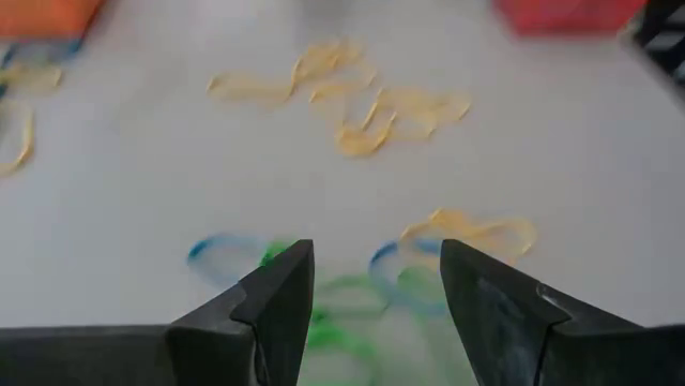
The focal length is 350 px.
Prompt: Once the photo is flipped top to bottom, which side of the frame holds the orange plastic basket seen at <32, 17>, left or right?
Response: left

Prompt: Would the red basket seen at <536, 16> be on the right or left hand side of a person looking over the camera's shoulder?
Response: right

